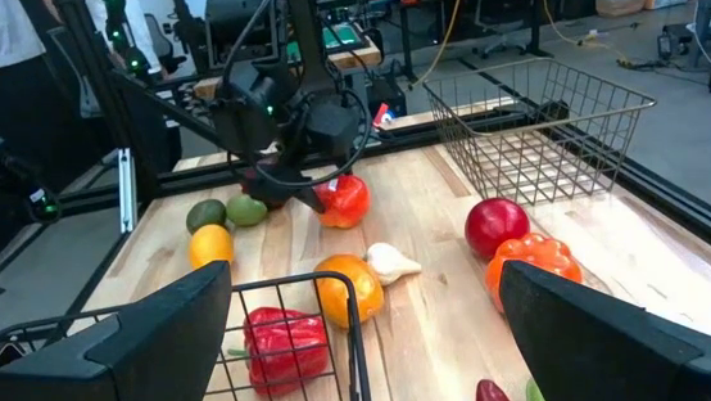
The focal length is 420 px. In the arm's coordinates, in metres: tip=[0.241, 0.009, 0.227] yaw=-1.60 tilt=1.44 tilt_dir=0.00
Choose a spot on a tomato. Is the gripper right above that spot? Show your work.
Tomato: pixel (342, 203)
Spot straight below the gripper: below the image
Error right in the image ≈ -0.039 m
Error up in the image ≈ 0.400 m
Image right, in the arm's axes = (cos(yaw), sin(yaw)) = (cos(-1.60), sin(-1.60)) = (-0.029, -1.000)
Image up, in the arm's axes = (-sin(yaw), cos(yaw)) = (1.000, -0.029)
Move = error right × image right + error up × image up = -0.039 × (-0.029, -1.000) + 0.400 × (1.000, -0.029) = (0.401, 0.027) m
Goal = tip + move = (0.241, 0.009) + (0.401, 0.027) = (0.642, 0.036) m
Distance to move = √(0.401² + 0.027²) = 0.402 m
Lined up (within 0.02 m)? 0.402 ≥ 0.02, so no
